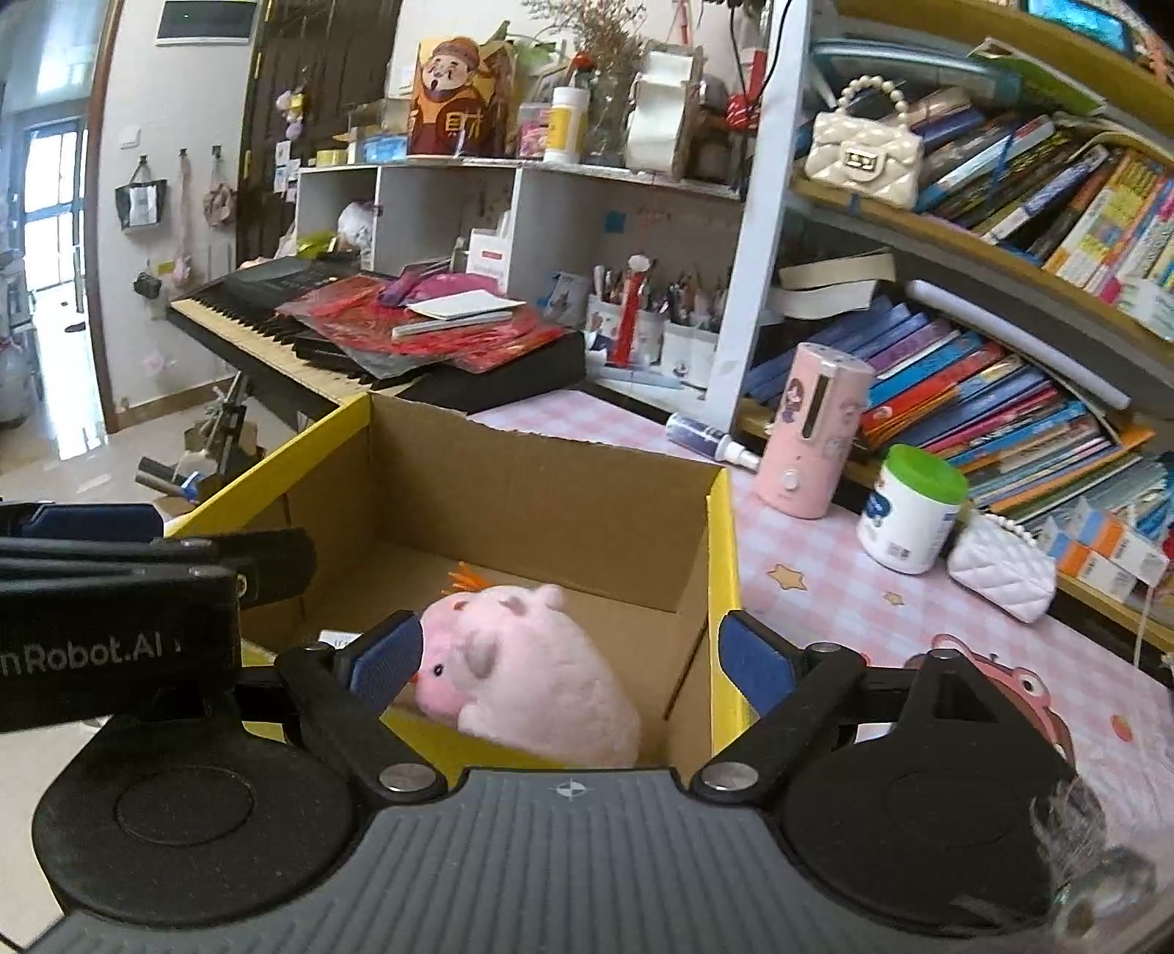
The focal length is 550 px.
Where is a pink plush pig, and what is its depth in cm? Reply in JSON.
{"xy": [540, 690], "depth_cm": 20.1}
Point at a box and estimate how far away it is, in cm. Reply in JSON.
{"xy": [397, 488], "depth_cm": 36.5}
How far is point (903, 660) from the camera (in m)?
0.349
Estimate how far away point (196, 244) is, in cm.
181.7
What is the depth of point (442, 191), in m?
1.053
